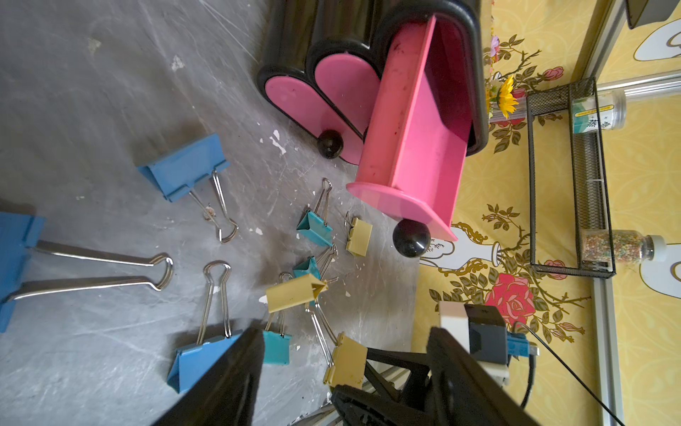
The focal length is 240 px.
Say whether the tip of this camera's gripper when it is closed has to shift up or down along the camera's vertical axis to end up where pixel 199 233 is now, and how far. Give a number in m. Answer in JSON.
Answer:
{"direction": "up", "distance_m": 0.031}

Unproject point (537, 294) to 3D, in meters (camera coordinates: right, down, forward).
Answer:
(0.496, 0.208, 0.603)

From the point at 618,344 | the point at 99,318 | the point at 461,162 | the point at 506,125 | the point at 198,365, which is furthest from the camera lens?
the point at 506,125

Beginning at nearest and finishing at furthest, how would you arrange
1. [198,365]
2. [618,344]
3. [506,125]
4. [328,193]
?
[198,365]
[328,193]
[618,344]
[506,125]

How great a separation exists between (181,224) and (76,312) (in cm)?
6.7

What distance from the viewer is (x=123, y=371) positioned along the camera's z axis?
0.15 metres

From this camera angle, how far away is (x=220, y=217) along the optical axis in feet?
0.65

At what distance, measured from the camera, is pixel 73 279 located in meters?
0.13

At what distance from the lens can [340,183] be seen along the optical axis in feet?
1.15

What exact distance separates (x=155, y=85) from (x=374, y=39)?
0.489 ft

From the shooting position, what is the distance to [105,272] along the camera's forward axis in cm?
14.0

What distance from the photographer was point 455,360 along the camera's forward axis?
0.241ft

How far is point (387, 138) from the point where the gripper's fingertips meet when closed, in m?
0.10

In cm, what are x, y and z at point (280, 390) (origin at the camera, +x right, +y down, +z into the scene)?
(-6.7, 18.7, 25.9)

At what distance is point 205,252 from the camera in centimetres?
18.9

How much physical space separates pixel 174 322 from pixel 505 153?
87.5 centimetres

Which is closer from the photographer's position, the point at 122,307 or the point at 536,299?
the point at 122,307

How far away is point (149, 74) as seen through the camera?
0.515ft

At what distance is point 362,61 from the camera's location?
6.61 inches

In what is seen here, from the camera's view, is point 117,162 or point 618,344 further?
point 618,344

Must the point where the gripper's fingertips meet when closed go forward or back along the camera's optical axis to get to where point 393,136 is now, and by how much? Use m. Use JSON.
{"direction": "forward", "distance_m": 0.038}

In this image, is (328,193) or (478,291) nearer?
(328,193)

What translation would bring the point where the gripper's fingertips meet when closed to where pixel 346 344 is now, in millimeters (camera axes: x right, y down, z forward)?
(4, 79, 143)

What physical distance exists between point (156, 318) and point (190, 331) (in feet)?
0.09

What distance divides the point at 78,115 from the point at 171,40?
7.7 cm

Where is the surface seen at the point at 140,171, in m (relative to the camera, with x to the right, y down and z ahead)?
(-0.130, -0.021, 0.153)

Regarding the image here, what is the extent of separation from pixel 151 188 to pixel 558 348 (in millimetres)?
817
